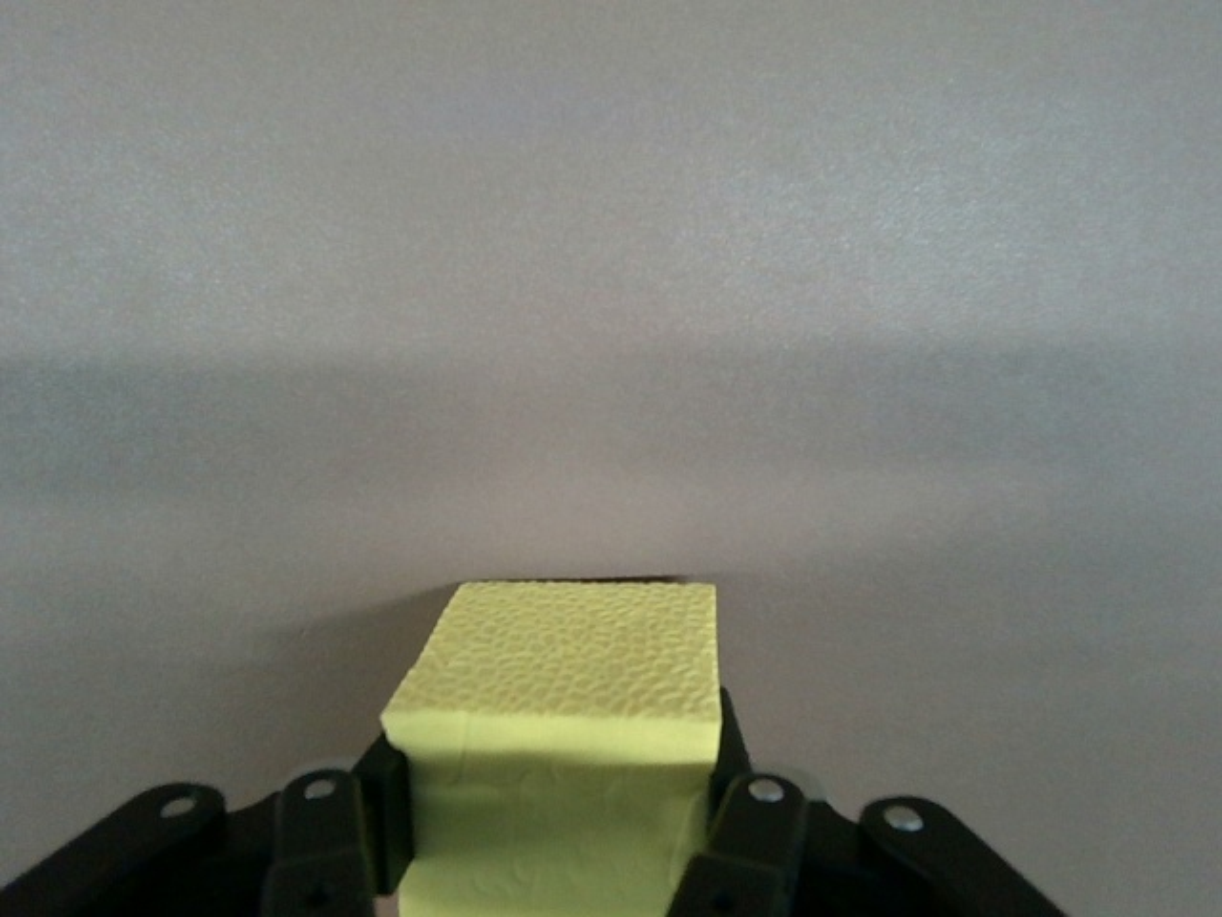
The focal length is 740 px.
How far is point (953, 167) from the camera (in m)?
0.173
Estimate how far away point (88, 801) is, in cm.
17.9
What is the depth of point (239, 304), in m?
0.162
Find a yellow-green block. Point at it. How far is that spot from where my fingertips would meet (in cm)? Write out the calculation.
Where the fingertips would meet: at (570, 746), depth ≈ 16.4 cm
Yellow-green block: at (554, 717), depth ≈ 12.0 cm
Ahead = object depth - fingertip depth = 12.0 - 16.4 = -4.4 cm
Right of the fingertips ≈ 0.0 cm
Down from the fingertips ≈ -2.2 cm
Distance = √(ahead² + right² + down²) = √((-4.4)² + 0.0² + (-2.2)²) = 4.9 cm
